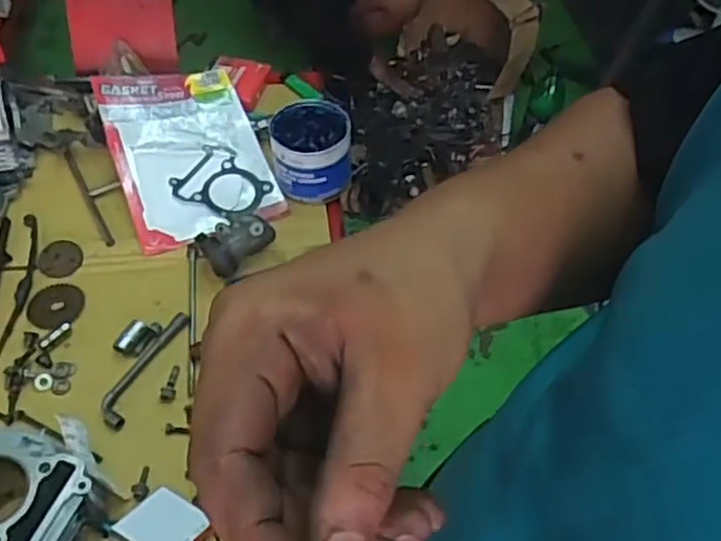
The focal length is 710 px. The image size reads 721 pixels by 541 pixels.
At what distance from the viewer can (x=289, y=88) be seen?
107.7 cm

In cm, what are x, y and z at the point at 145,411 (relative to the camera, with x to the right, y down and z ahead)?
(-22.3, 14.6, 73.7)

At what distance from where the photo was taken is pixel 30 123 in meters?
0.990

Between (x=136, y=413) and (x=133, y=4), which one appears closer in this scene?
(x=136, y=413)

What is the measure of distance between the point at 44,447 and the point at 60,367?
156 mm

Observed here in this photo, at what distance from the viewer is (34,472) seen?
609 millimetres

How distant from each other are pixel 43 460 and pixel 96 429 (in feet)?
0.371

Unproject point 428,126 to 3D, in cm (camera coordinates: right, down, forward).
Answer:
(18.6, -39.7, 196.1)

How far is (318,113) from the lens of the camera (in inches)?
37.11

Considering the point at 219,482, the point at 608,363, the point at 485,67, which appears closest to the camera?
the point at 219,482

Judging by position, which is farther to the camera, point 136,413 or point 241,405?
point 136,413

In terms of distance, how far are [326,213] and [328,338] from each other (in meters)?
0.733

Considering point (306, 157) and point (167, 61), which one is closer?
point (306, 157)

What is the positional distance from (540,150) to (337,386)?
186 mm

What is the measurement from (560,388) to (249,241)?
600mm

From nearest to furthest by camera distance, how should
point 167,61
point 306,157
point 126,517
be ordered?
point 126,517, point 306,157, point 167,61

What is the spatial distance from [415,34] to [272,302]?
7.313ft

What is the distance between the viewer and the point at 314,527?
0.191 m

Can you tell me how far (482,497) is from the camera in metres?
0.321

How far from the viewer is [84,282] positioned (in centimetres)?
84.0

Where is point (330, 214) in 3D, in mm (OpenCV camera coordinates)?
(-40, -75, 954)

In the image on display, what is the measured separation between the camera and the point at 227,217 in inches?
35.55

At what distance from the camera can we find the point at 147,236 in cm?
87.3
